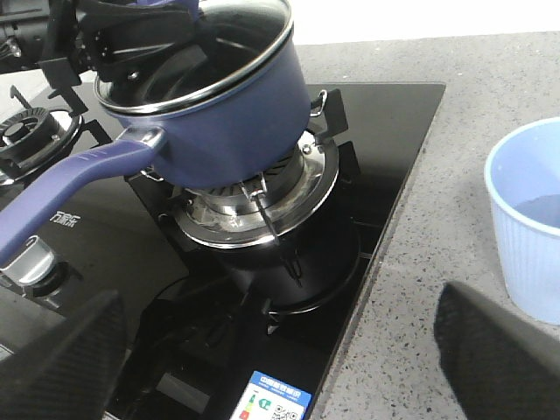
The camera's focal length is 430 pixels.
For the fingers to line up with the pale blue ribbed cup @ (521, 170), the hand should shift 0.143 meters right.
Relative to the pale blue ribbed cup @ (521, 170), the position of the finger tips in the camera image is lower.
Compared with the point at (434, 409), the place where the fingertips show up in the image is higher.
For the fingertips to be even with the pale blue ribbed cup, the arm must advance 0.146 meters.
